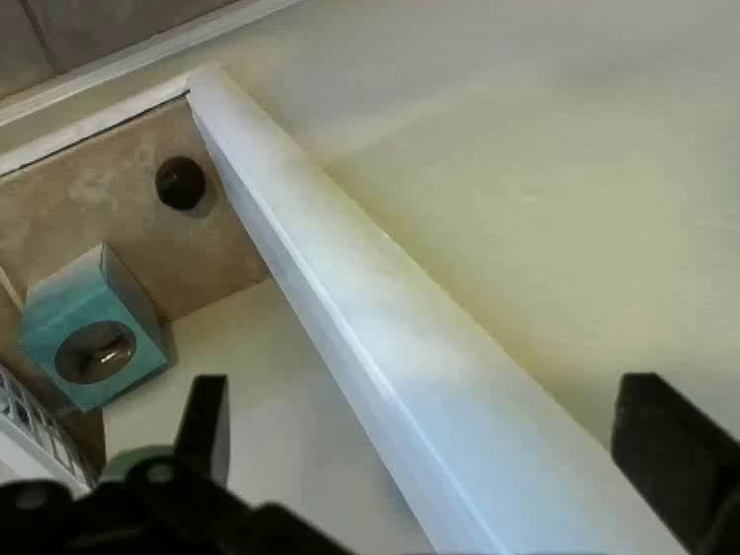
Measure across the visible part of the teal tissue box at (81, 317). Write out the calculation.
Real span ≈ 15.7 cm
Edges: (54, 274), (127, 390)
Span in the image = √((127 − 54)² + (390 − 274)²) = 137 px
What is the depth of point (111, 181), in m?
0.824
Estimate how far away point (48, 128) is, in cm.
81.6
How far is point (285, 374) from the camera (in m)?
0.747
